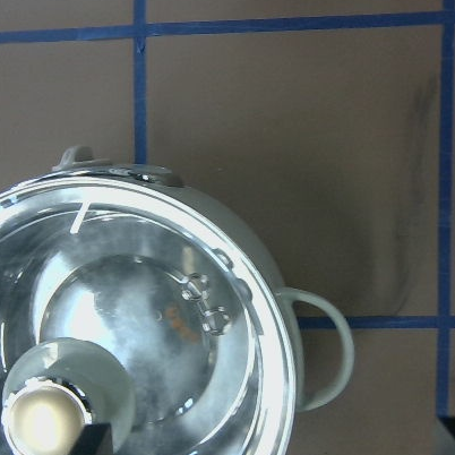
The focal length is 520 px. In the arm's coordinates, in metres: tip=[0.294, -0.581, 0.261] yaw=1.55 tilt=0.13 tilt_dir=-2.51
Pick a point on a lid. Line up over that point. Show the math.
Lid: at (105, 262)
Going straight down, the gripper lands at: (272, 340)
Gap right in the picture ≈ -0.107 m
Gap up in the picture ≈ 0.045 m
Picture right, in the arm's axes = (cos(yaw), sin(yaw)) = (cos(1.55), sin(1.55)) = (0.021, 1.000)
Picture up, in the arm's axes = (-sin(yaw), cos(yaw)) = (-1.000, 0.021)
Move = gap right × picture right + gap up × picture up = -0.107 × (0.021, 1.000) + 0.045 × (-1.000, 0.021) = (-0.047, -0.106) m
New position = tip + move = (0.294, -0.581) + (-0.047, -0.106) = (0.247, -0.687) m
Distance to move = √((-0.047)² + (-0.106)²) = 0.116 m
Lined up before moving (within 0.02 m)? 0.116 ≥ 0.02, so no
